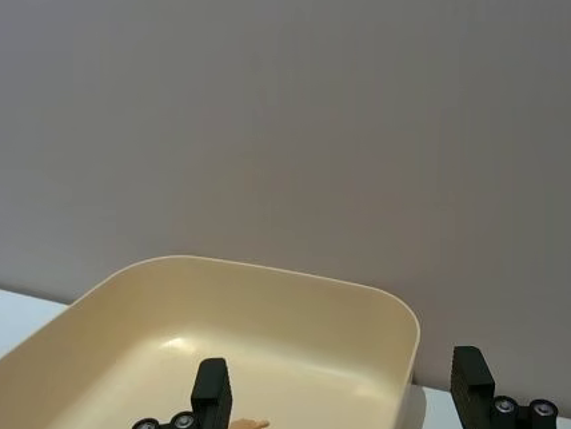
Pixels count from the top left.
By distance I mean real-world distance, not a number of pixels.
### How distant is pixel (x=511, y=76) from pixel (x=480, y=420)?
21.5cm

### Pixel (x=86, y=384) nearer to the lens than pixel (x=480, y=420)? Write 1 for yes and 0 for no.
0

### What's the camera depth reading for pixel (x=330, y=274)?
39.9cm

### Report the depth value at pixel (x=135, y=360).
43.7cm

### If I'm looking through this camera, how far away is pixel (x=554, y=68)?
28.3cm

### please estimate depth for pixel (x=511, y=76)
29.3cm

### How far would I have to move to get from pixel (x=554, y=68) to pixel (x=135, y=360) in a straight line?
37.2cm

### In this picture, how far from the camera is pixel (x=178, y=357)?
44.2cm

